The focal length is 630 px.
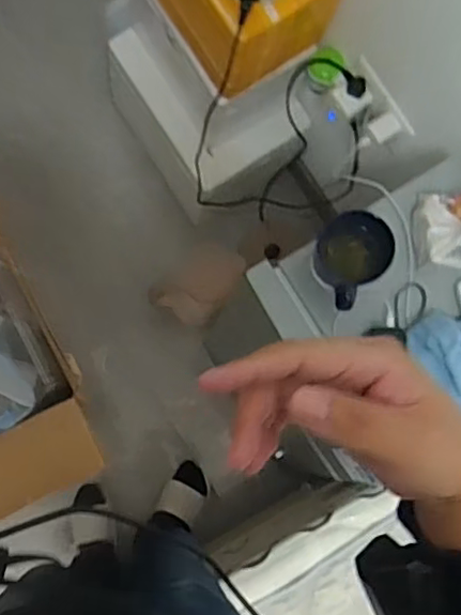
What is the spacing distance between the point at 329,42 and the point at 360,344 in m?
1.071

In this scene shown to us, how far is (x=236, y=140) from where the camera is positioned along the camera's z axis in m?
1.377

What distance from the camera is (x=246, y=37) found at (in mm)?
1136

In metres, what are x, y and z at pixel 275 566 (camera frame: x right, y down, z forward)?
(0.077, 0.451, 1.052)

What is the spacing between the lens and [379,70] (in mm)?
1247

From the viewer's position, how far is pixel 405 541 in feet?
1.258

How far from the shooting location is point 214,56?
1162 millimetres

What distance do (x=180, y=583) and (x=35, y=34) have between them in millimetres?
1624

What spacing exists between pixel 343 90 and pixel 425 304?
47.9 centimetres

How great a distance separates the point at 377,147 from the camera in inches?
50.48

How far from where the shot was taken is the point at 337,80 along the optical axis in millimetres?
1293

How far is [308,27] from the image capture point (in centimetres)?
130.9

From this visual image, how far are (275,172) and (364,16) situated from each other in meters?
0.475

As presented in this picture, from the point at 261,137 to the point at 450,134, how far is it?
0.378m

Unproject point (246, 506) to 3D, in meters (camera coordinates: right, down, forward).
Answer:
(0.036, 0.467, 1.424)

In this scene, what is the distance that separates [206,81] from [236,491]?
857 millimetres

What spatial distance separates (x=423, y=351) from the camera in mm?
964

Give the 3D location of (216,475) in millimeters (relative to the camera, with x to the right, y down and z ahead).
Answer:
(-35, 408, 1473)
